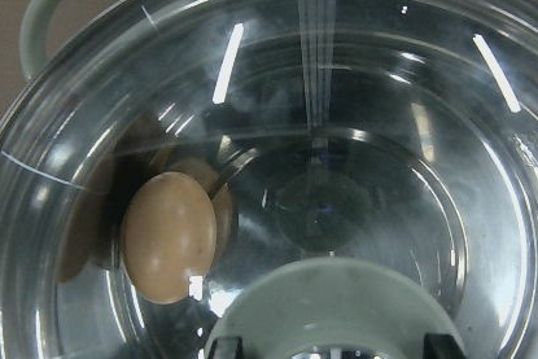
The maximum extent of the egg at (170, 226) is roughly 5.7 cm.
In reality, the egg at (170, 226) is 4.0 cm wide.
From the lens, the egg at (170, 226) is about 25.3 cm away.
